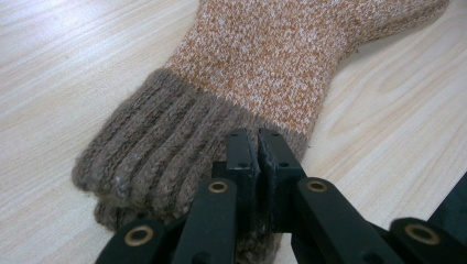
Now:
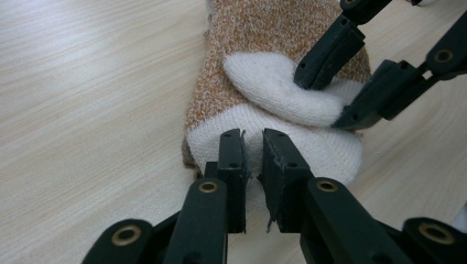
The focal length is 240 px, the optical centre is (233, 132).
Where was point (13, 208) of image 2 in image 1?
[36, 146]
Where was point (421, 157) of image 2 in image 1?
[454, 91]
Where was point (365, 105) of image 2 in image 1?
moved
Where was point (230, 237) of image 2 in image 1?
hidden
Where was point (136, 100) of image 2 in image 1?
[147, 38]
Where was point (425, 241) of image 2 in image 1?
on the gripper
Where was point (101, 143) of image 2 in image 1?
[116, 82]
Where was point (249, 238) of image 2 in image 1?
hidden
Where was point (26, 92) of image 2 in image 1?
[31, 33]
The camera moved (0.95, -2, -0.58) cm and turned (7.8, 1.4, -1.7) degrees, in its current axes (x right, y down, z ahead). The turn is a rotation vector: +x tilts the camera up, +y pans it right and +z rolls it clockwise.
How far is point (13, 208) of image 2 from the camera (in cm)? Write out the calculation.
Match in image 1: (36, 146)
Lens distortion: small
Corrected for the turn = (36, 146) rotated by (-7.8, -1.4, 1.7) degrees = (22, 174)
Disparity in y = 174 - 208 = -34 px
Pixels from centre = 174 - 132 = 42 px
Depth = (focal length * move down - pixels from centre * move ahead) / disparity = (240 * (-2) - 42 * (-0.58)) / (-34) = (-480 - (-24.36)) / (-34) = -455.64 / (-34) = 13.4 cm
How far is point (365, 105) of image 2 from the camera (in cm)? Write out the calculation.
Match in image 1: it moved, so can't triangulate
Depth by eye ~ 11.4 cm
